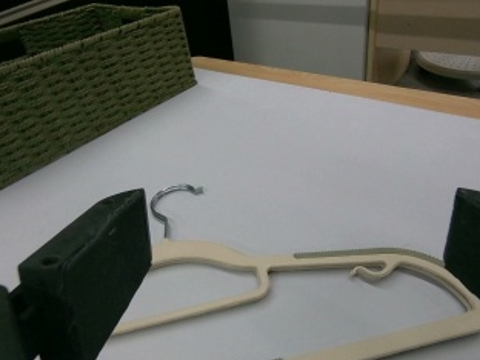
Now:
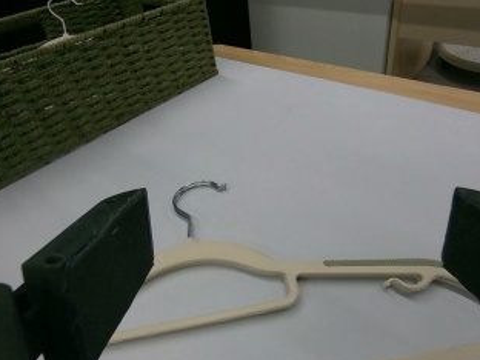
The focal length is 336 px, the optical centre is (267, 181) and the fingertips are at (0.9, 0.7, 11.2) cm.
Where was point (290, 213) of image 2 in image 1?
[263, 211]
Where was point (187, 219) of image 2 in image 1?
[163, 222]
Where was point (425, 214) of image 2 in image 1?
[392, 208]
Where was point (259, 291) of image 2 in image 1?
[231, 285]
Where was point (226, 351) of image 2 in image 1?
[199, 343]
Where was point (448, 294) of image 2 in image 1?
[410, 279]
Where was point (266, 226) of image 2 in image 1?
[240, 225]
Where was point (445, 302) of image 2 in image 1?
[407, 286]
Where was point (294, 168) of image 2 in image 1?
[268, 170]
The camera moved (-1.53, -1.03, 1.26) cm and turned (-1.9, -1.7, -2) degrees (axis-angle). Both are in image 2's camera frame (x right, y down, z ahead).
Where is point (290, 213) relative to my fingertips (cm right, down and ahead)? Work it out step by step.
Match in image 1: (263, 211)
Lens distortion: small
Without the rotation = (263, 211) rotated by (1.9, 1.7, 2) degrees = (272, 200)
Parallax in x = 272 − 290 = -18 px
Pixels from centre = 272 − 267 = 5 px
Depth = (focal length × move right − pixels from centre × move ahead) ÷ parallax = (336 × (-1.53) − 5 × 1.26) ÷ (-18) = (-514.08 − 6.3) ÷ (-18) = -520.38 ÷ (-18) = 28.9 cm
Right of the camera = (x − centre x) × depth ÷ focal length = (290 − 267) × 28.9 ÷ 336 = 2.0 cm
Down from the camera = (y − centre y) × depth ÷ focal length = (213 − 181) × 28.9 ÷ 336 = 2.8 cm
Offset = (right, down, depth) − fingertips = (2.0, 2.8, 28.9) − (0.9, 0.7, 11.2) = (1.1, 2.1, 17.7) cm
Between the fingers? no
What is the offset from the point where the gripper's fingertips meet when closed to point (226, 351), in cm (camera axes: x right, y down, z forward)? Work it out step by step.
Match in image 1: (199, 343)
Lens distortion: small
Without the rotation = (199, 343) rotated by (1.9, 1.7, 2) degrees = (205, 326)
Parallax in y = 326 − 351 = -25 px
Pixels from centre = 326 − 181 = 145 px
Depth = (focal length × move down − pixels from centre × move ahead) ÷ parallax = (336 × (-1.03) − 145 × 1.26) ÷ (-25) = (-346.08 − 182.7) ÷ (-25) = -528.78 ÷ (-25) = 21.2 cm
Right of the camera = (x − centre x) × depth ÷ focal length = (226 − 267) × 21.2 ÷ 336 = -2.6 cm
Down from the camera = (y − centre y) × depth ÷ focal length = (351 − 181) × 21.2 ÷ 336 = 10.7 cm
Offset = (right, down, depth) − fingertips = (-2.6, 10.7, 21.2) − (0.9, 0.7, 11.2) = (-3.5, 10.0, 10.0) cm
Between the fingers? no
